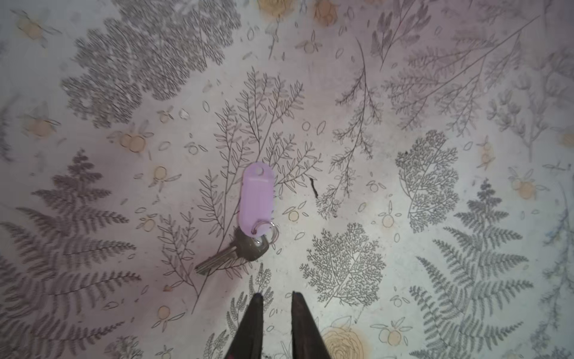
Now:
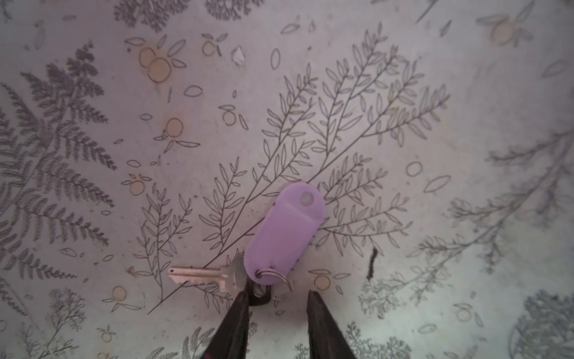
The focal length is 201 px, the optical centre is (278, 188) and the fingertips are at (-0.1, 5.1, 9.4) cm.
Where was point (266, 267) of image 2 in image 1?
[256, 223]
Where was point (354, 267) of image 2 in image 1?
[306, 196]
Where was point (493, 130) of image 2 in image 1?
[330, 90]
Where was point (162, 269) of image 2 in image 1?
[189, 272]
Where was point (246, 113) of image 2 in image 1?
[202, 142]
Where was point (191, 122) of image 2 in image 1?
[170, 164]
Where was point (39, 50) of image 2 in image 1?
[43, 171]
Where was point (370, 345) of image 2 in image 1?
[340, 237]
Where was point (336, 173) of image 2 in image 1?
[269, 149]
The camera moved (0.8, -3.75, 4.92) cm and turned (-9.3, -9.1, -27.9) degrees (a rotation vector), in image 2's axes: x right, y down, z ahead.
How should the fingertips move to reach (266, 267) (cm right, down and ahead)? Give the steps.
Match in image 1: (256, 223)
Lens distortion: small
With the camera's turn undone = (256, 223) rotated by (9.3, 9.1, 27.9) degrees = (281, 185)
Disparity in y = 185 - 267 = -82 px
Pixels from centre = 185 - 188 = -3 px
Depth = (focal length · move down - pixels from centre · move ahead) / disparity = (201 · (-3.75) - (-3) · 4.92) / (-82) = (-753.75 - (-14.76)) / (-82) = -738.99 / (-82) = 9.0 cm
Right of the camera ≈ -0.5 cm
Down from the camera ≈ 3.3 cm
Offset = (right, down, depth) - fingertips = (-0.5, 3.3, 9.0) - (-0.1, 5.1, 9.4) = (-0.4, -1.8, -0.4) cm
Is that point where the fingertips would close? maybe
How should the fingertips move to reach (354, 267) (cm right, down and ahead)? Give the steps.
Match in image 1: (306, 196)
Lens distortion: small
With the camera's turn undone = (306, 196) rotated by (9.3, 9.1, 27.9) degrees = (339, 185)
Disparity in y = 185 - 267 = -82 px
Pixels from centre = 185 - 188 = -3 px
Depth = (focal length · move down - pixels from centre · move ahead) / disparity = (201 · (-3.75) - (-3) · 4.92) / (-82) = (-753.75 - (-14.76)) / (-82) = -738.99 / (-82) = 9.0 cm
Right of the camera ≈ 3.4 cm
Down from the camera ≈ 3.3 cm
Offset = (right, down, depth) - fingertips = (3.4, 3.3, 9.0) - (-0.1, 5.1, 9.4) = (3.5, -1.8, -0.4) cm
Is that point where the fingertips would close? maybe
